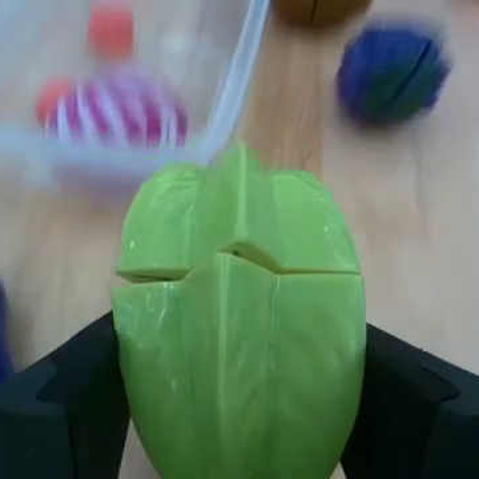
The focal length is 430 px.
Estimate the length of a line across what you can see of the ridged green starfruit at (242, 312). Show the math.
Physical size ~ 4.7 cm
Edges: (113, 312), (365, 312)
Size in the image = 365 - 113 = 252 px
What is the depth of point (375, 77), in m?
0.195
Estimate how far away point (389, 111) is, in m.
0.203
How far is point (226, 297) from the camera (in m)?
0.072
